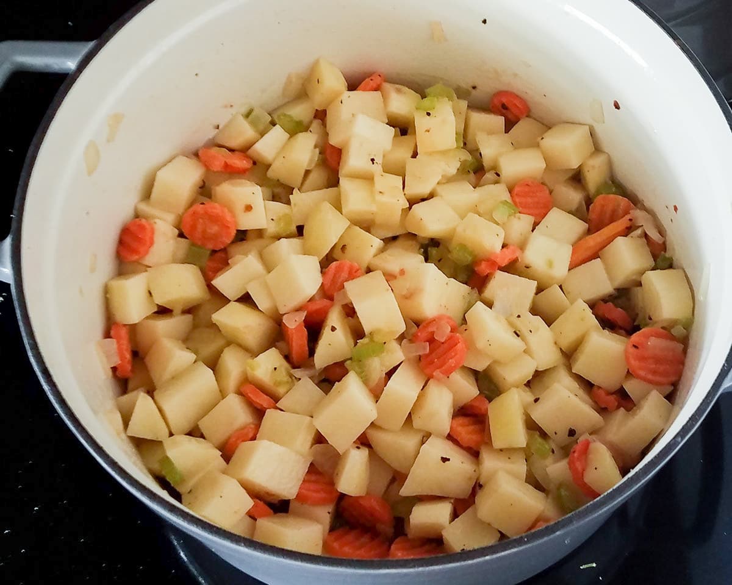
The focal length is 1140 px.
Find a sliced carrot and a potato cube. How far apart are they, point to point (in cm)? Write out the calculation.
Sliced carrot: pixel (355, 544), depth ≈ 41.6 cm
Potato cube: pixel (344, 412), depth ≈ 41.9 cm
Difference in the image plane ≈ 4.8 cm
Depth difference = 41.9 − 41.6 = 0.3 cm
Total distance = √(difference in the image plane² + depth difference²) = √(4.8² + 0.3²) = 4.8 cm
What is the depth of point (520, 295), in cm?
45.5
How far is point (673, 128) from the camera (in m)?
0.435
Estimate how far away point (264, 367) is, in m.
0.438
